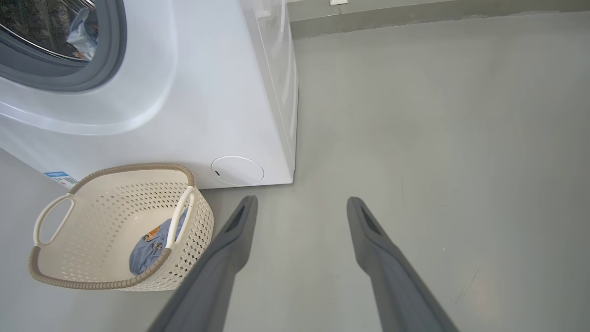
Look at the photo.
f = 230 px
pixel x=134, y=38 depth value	0.271 m
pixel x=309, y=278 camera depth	0.395 m
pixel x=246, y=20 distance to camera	0.245 m
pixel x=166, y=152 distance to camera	0.419 m
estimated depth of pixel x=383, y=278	0.067 m
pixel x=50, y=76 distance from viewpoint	0.325 m
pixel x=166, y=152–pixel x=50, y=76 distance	0.195 m
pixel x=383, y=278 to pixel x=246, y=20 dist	0.271 m
